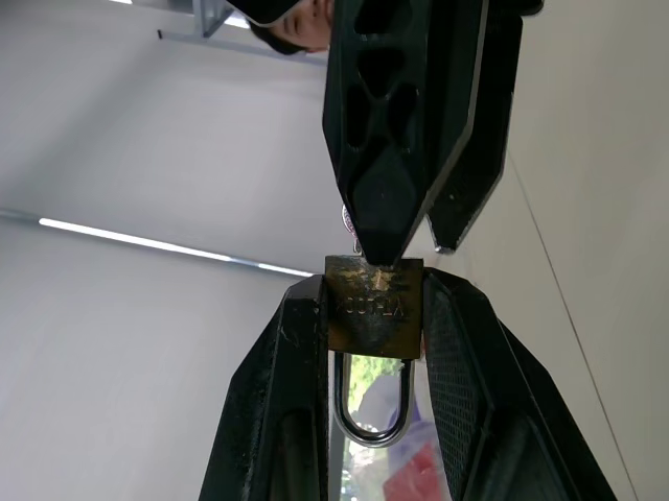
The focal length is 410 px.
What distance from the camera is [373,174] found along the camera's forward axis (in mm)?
82

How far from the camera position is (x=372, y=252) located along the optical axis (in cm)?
9.1

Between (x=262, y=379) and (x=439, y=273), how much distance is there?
0.151 feet

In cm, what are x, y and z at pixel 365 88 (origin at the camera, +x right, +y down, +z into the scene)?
(0.5, -3.0, 7.6)

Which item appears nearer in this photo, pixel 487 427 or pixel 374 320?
pixel 487 427

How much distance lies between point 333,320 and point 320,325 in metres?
0.025

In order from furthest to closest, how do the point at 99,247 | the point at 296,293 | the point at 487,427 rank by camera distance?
the point at 99,247 → the point at 296,293 → the point at 487,427

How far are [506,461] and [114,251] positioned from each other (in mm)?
1080

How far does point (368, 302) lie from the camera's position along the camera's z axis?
9.7 centimetres

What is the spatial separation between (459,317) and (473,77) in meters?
0.045

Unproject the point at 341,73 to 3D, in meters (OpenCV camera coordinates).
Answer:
(0.001, -0.033, 0.077)

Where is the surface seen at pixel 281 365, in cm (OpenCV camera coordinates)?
(-0.9, 1.8, 6.6)

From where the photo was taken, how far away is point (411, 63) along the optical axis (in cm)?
7.2

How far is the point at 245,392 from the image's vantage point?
0.064 m

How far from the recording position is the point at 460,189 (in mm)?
111

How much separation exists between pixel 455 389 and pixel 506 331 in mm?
14

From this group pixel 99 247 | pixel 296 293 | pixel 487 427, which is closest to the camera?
pixel 487 427

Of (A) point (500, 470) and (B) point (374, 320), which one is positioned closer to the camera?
(A) point (500, 470)

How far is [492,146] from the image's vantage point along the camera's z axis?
0.347ft

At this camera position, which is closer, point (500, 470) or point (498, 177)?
point (500, 470)

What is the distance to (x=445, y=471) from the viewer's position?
7.5cm

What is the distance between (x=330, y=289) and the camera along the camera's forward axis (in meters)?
0.099
